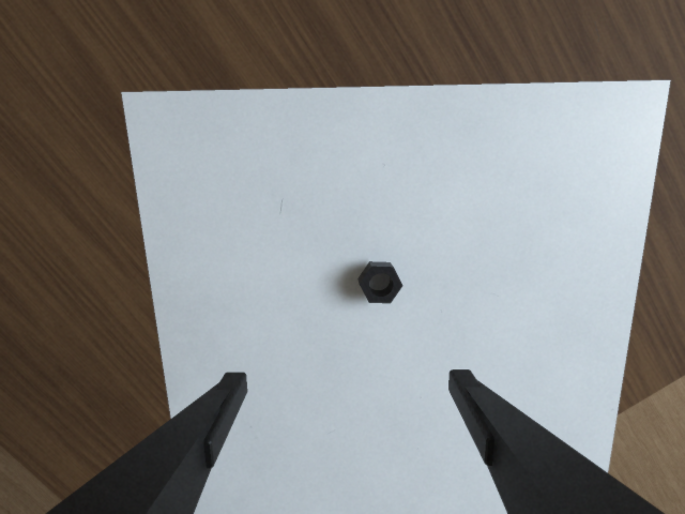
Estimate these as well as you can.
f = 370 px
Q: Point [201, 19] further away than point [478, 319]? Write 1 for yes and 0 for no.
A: 0
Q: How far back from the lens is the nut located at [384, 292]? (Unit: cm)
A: 25.3
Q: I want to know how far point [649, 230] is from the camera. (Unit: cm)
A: 25.8
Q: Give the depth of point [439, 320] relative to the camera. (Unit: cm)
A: 26.7
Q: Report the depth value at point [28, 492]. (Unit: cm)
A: 116.8
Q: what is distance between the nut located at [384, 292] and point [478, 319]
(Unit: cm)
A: 7.6
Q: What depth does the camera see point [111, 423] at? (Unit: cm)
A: 27.7
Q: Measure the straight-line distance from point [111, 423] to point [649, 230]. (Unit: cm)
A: 41.6
